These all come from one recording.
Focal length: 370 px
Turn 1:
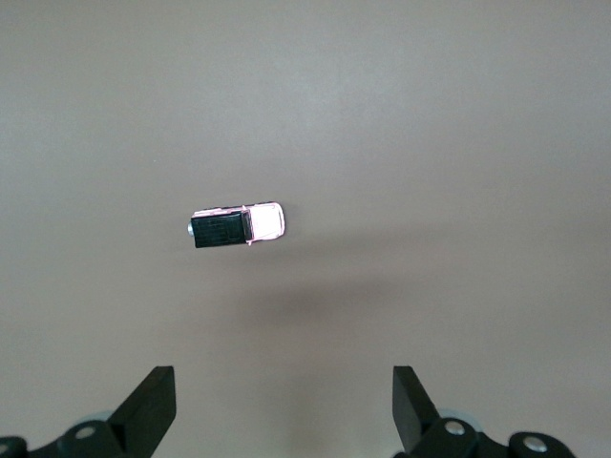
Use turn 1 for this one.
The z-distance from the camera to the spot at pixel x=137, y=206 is 54.0 cm.
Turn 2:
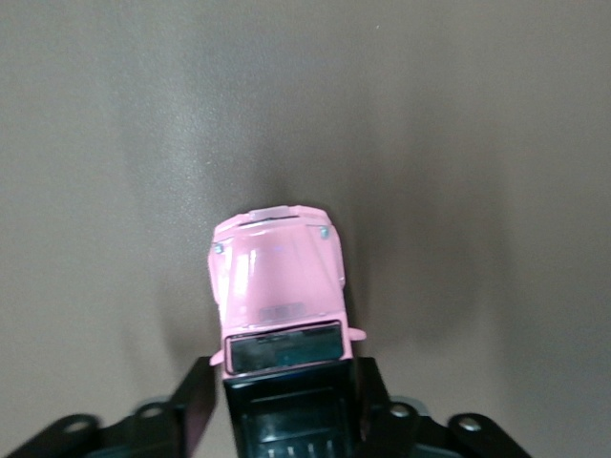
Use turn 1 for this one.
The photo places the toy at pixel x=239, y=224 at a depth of 49.4 cm.
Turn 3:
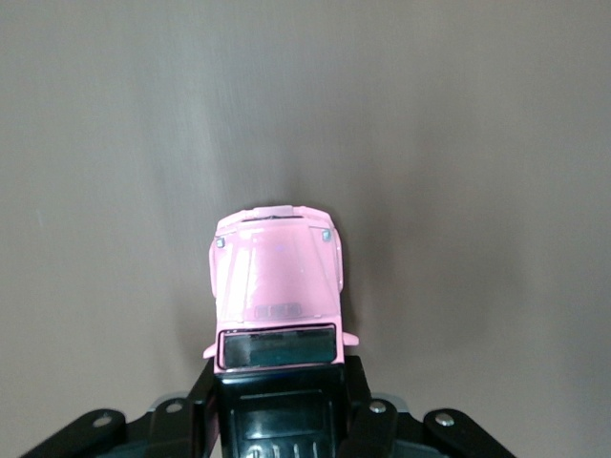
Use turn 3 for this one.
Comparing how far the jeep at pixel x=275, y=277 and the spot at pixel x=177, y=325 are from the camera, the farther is the spot at pixel x=177, y=325.
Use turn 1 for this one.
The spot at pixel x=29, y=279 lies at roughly 56.6 cm from the camera.
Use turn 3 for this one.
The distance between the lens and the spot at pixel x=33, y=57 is 14.7 cm.
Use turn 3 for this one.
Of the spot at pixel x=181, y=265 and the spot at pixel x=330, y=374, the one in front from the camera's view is the spot at pixel x=330, y=374.
